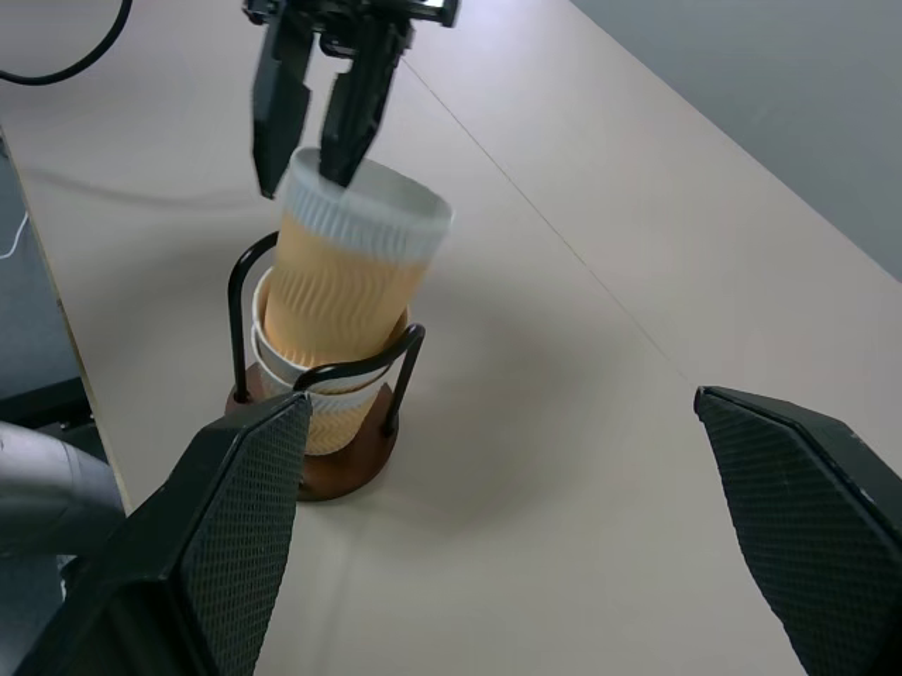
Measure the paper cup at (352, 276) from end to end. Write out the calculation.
Physical size ≈ 8.5 cm
Endpoints: (336, 361), (376, 163)
Size in the image = √((376 − 336)² + (361 − 163)²) = 202 px
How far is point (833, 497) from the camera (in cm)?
6.7
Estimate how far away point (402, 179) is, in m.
0.230
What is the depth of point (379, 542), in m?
0.314
